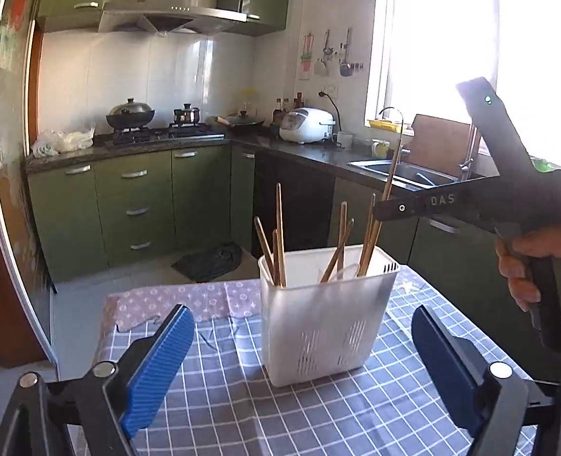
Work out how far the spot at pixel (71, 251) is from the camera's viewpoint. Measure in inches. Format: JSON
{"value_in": 55.8}
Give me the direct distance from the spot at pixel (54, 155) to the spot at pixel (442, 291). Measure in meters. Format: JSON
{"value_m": 1.983}
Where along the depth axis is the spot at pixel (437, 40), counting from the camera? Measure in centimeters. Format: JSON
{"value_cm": 124.2}
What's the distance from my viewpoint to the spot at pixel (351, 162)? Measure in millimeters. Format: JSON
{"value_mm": 1259}
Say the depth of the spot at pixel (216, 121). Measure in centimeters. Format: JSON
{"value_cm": 186.5}
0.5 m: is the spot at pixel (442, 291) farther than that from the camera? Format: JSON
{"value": true}
